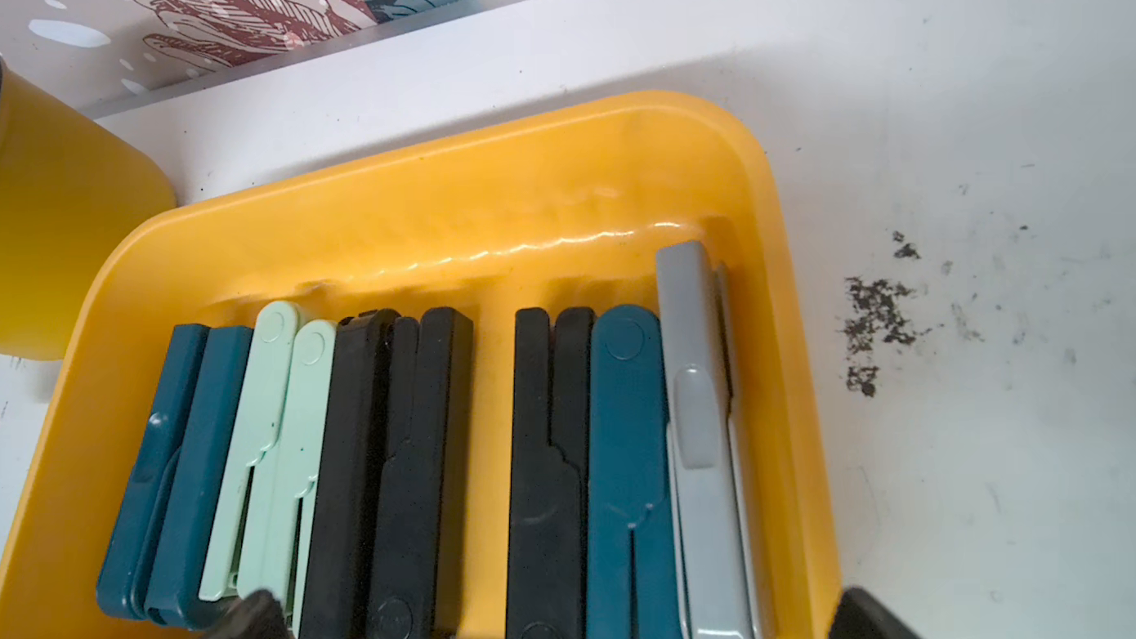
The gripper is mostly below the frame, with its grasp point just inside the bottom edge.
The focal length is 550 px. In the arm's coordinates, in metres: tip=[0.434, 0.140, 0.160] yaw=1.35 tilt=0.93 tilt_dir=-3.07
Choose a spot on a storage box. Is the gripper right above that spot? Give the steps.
Storage box: pixel (458, 185)
Going straight down, the gripper lands at: (676, 591)
Offset right in the image ≈ -0.084 m
Offset up in the image ≈ 0.158 m
Image right, in the arm's axes = (cos(yaw), sin(yaw)) = (cos(1.35), sin(1.35)) = (0.219, 0.976)
Image up, in the arm's axes = (-sin(yaw), cos(yaw)) = (-0.976, 0.219)
Move = offset right × image right + offset up × image up = -0.084 × (0.219, 0.976) + 0.158 × (-0.976, 0.219) = (-0.173, -0.047) m
Goal = tip + move = (0.434, 0.140) + (-0.173, -0.047) = (0.261, 0.093) m
Distance to move = √((-0.173)² + (-0.047)²) = 0.179 m
Lined up (within 0.02 m)? 0.179 ≥ 0.02, so no
